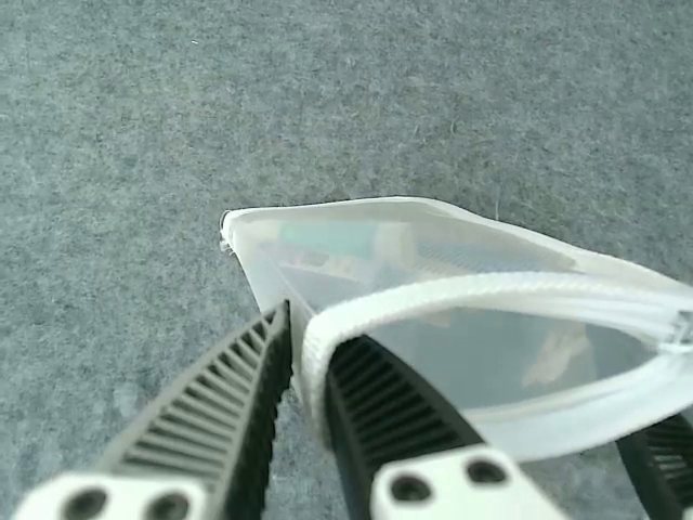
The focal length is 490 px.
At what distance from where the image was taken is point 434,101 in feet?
1.072

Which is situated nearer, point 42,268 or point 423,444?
point 423,444

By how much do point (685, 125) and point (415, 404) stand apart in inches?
14.04

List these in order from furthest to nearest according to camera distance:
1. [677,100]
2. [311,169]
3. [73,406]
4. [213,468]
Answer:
1. [677,100]
2. [311,169]
3. [73,406]
4. [213,468]

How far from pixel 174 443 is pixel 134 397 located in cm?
20.3

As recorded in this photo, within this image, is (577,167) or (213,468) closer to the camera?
(213,468)

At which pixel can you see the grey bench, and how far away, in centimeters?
(131,108), 30.1 centimeters

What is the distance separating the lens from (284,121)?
0.311 m

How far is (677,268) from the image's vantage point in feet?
1.044

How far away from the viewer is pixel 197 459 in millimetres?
83

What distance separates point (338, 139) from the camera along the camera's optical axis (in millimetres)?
312

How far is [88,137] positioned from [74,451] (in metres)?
0.178

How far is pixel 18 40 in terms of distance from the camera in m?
0.302

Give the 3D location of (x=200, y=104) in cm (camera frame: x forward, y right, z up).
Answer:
(30.7, -9.0, 9.8)

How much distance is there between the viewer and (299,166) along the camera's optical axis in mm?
305

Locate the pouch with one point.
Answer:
(455,255)

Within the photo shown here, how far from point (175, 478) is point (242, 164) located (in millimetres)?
245

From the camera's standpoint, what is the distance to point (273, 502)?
0.263 m

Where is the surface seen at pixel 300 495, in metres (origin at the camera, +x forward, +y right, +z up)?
(0.266, -0.024, -0.127)
